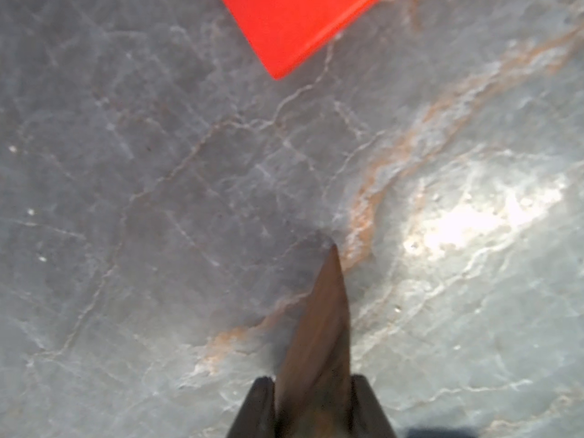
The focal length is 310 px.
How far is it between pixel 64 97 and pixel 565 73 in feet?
0.400

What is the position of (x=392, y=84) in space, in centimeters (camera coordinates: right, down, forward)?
(2.4, -3.0, 7.2)

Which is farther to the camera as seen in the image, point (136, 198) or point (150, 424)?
point (150, 424)

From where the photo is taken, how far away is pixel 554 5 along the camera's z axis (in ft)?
0.207

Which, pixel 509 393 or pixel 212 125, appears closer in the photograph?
pixel 212 125

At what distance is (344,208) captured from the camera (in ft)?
0.283

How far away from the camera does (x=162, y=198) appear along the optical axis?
9.1 centimetres

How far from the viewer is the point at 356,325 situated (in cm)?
10.2

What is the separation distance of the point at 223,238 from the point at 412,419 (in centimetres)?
9.8

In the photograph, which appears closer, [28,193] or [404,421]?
[28,193]

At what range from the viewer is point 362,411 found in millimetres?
77

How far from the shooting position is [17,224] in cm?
10.0

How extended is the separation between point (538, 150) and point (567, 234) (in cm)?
2.6

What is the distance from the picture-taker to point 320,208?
0.285 ft

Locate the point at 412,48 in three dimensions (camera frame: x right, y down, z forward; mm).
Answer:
(27, -36, 69)

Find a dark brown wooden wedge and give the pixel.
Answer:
(324, 325)

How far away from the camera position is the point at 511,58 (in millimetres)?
68

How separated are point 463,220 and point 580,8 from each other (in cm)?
4.9
